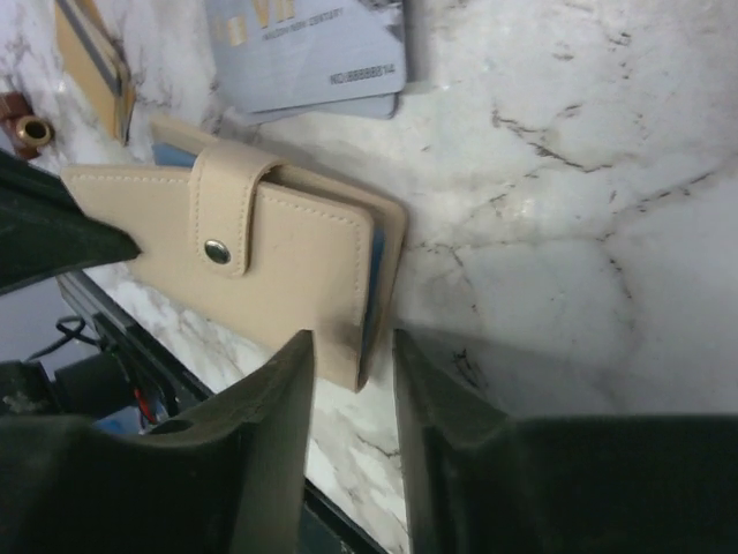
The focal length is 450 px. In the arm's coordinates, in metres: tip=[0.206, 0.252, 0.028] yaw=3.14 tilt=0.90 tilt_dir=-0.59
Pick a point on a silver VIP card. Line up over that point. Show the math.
Silver VIP card: at (285, 52)
Going straight down, the gripper lands at: (358, 336)
Error right in the picture ≈ -0.035 m
Error up in the picture ≈ 0.087 m
Picture right, in the arm's axes = (cos(yaw), sin(yaw)) = (cos(3.14), sin(3.14)) = (-1.000, 0.002)
Picture up, in the arm's axes = (-sin(yaw), cos(yaw)) = (-0.002, -1.000)
Move = error right × picture right + error up × picture up = -0.035 × (-1.000, 0.002) + 0.087 × (-0.002, -1.000) = (0.035, -0.087) m
New position = tip + move = (0.206, 0.252) + (0.035, -0.087) = (0.241, 0.165) m
Distance to move = √(0.035² + (-0.087)²) = 0.094 m
Lined up to begin with (within 0.02 m)? 0.094 ≥ 0.02, so no
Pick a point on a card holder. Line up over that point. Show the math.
Card holder: at (268, 245)
Going straight down, the gripper lands at: (358, 336)
Error right in the picture ≈ -0.025 m
Error up in the picture ≈ 0.030 m
Picture right, in the arm's axes = (cos(yaw), sin(yaw)) = (cos(3.14), sin(3.14)) = (-1.000, 0.002)
Picture up, in the arm's axes = (-sin(yaw), cos(yaw)) = (-0.002, -1.000)
Move = error right × picture right + error up × picture up = -0.025 × (-1.000, 0.002) + 0.030 × (-0.002, -1.000) = (0.025, -0.030) m
New position = tip + move = (0.206, 0.252) + (0.025, -0.030) = (0.231, 0.222) m
Distance to move = √(0.025² + (-0.030)²) = 0.039 m
Lined up to begin with (within 0.02 m)? 0.039 ≥ 0.02, so no
